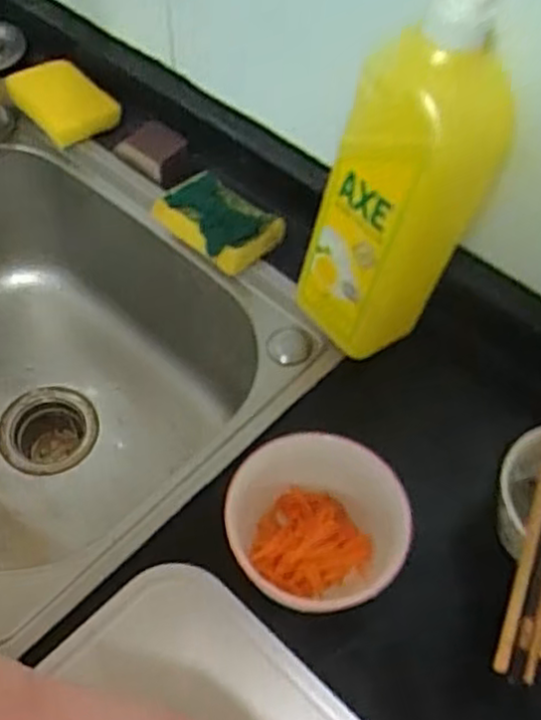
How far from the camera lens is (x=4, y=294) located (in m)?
0.845

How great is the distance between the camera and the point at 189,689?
1.393 feet

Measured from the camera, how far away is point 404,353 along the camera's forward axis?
615 millimetres

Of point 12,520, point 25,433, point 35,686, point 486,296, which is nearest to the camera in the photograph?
point 35,686

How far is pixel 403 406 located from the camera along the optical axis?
0.630 metres

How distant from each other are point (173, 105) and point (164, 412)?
0.300 m

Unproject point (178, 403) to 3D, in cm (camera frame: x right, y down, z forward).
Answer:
(-10.1, 4.8, 76.7)

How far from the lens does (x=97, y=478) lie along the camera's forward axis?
732 millimetres

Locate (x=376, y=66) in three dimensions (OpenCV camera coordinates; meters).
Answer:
(0.060, -0.170, 0.456)

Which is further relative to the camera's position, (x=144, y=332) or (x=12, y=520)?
(x=144, y=332)

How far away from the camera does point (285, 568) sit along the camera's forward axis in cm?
46.1

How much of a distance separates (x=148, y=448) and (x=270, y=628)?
1.073 feet

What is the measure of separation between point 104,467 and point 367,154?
1.399 feet

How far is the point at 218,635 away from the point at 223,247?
322 millimetres

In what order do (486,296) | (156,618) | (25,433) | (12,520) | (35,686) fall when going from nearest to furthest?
(35,686), (156,618), (486,296), (12,520), (25,433)

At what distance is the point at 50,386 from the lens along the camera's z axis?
79.7 centimetres

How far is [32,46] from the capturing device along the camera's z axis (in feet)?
2.614

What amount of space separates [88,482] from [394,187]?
440 millimetres

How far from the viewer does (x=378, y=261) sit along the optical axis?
512 millimetres

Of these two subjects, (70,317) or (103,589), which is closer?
(103,589)

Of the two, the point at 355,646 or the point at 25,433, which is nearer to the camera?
the point at 355,646

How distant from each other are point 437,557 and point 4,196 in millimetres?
590

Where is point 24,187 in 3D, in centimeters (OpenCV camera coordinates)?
(-26.5, -18.3, 77.1)
